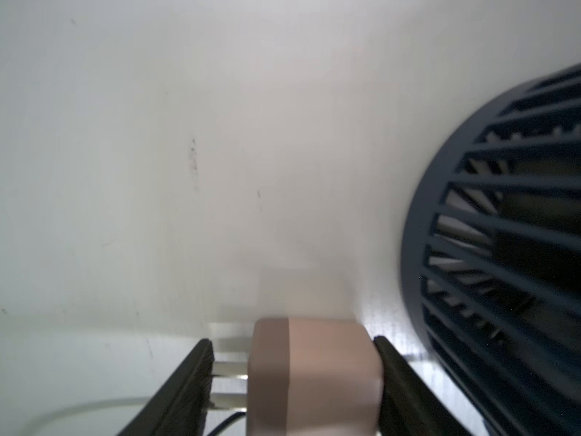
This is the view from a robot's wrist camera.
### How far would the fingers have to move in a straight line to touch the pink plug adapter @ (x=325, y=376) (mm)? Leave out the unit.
25

